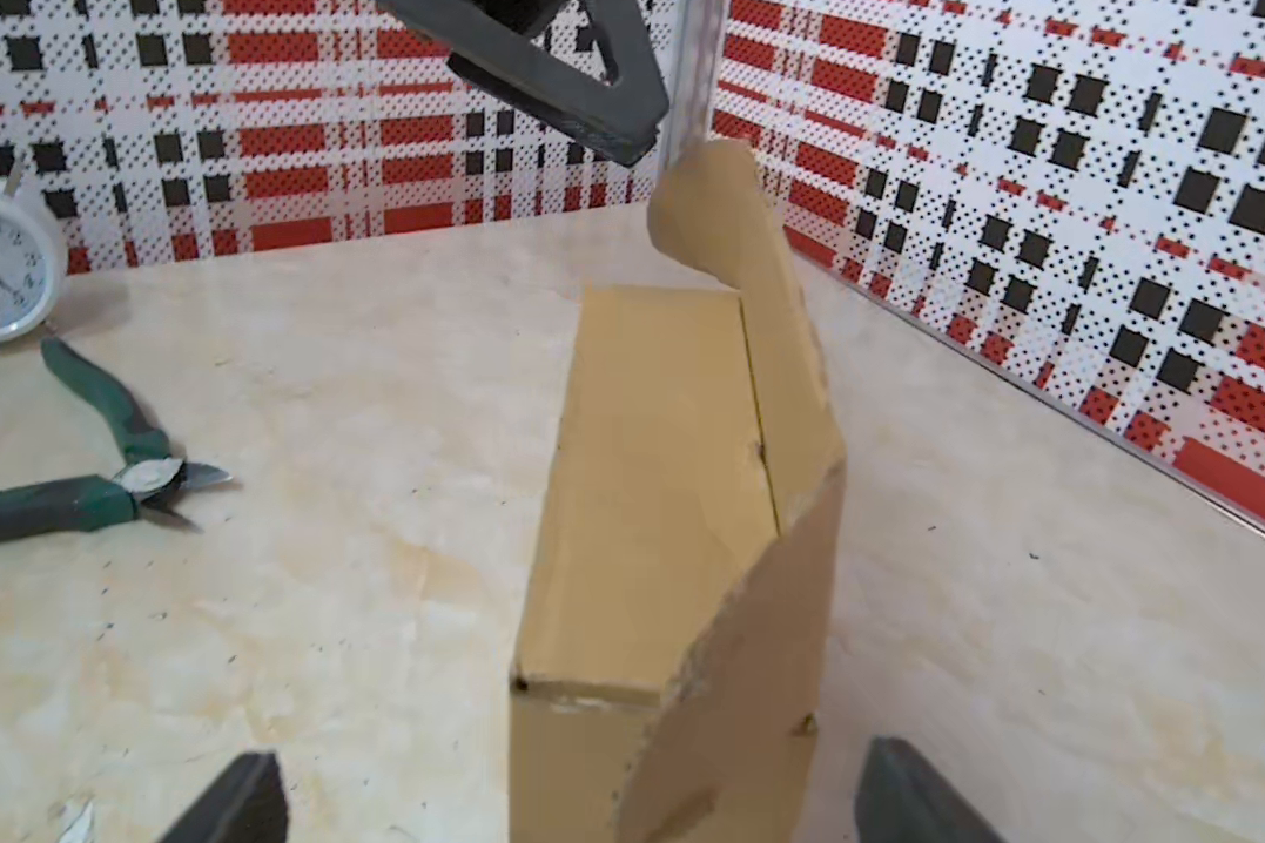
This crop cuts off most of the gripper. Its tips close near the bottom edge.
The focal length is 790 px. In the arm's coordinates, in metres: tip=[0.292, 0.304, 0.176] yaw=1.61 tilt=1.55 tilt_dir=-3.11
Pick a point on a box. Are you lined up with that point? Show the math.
Box: pixel (684, 570)
Where the gripper would land if it went straight down: below the picture
Offset right in the picture ≈ 0.026 m
Offset up in the picture ≈ 0.054 m
Picture right, in the arm's axes = (cos(yaw), sin(yaw)) = (cos(1.61), sin(1.61)) = (-0.039, 0.999)
Picture up, in the arm's axes = (-sin(yaw), cos(yaw)) = (-0.999, -0.039)
Move = offset right × picture right + offset up × picture up = 0.026 × (-0.039, 0.999) + 0.054 × (-0.999, -0.039) = (-0.055, 0.024) m
New position = tip + move = (0.292, 0.304) + (-0.055, 0.024) = (0.237, 0.328) m
Length of the move = √((-0.055)² + 0.024²) = 0.060 m
Lined up (within 0.02 m)? 0.060 ≥ 0.02, so no
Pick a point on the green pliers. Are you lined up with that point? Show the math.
Green pliers: pixel (89, 501)
Where the gripper would land if it went straight down: below the picture
Offset right in the picture ≈ -0.194 m
Offset up in the picture ≈ 0.227 m
Picture right, in the arm's axes = (cos(yaw), sin(yaw)) = (cos(1.61), sin(1.61)) = (-0.039, 0.999)
Picture up, in the arm's axes = (-sin(yaw), cos(yaw)) = (-0.999, -0.039)
Move = offset right × picture right + offset up × picture up = -0.194 × (-0.039, 0.999) + 0.227 × (-0.999, -0.039) = (-0.219, -0.203) m
New position = tip + move = (0.292, 0.304) + (-0.219, -0.203) = (0.073, 0.101) m
Length of the move = √((-0.219)² + (-0.203)²) = 0.299 m
Lined up (within 0.02 m)? 0.299 ≥ 0.02, so no
